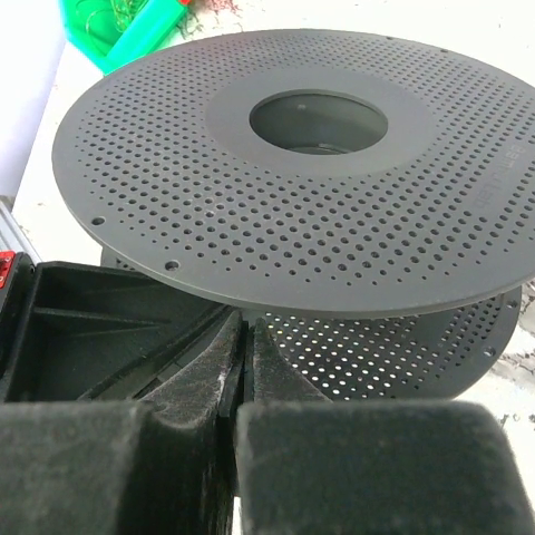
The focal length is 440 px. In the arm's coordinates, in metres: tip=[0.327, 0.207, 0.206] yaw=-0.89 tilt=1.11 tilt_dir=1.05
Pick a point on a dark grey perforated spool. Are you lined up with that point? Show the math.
Dark grey perforated spool: at (477, 188)
Spot straight below the gripper: (298, 326)
Gap right in the picture ≈ 0.069 m
Gap up in the picture ≈ 0.042 m
Picture right, in the arm's axes = (cos(yaw), sin(yaw)) = (cos(-0.89), sin(-0.89)) = (0.629, -0.777)
Picture up, in the arm's axes = (-sin(yaw), cos(yaw)) = (0.777, 0.629)
Move = gap right · picture right + gap up · picture up = 0.069 · (0.629, -0.777) + 0.042 · (0.777, 0.629) = (0.076, -0.027) m
New position = tip + move = (0.327, 0.207) + (0.076, -0.027) = (0.403, 0.180) m
Length of the move = √(0.076² + (-0.027)²) = 0.081 m
Lined up (within 0.02 m)? 0.081 ≥ 0.02, so no
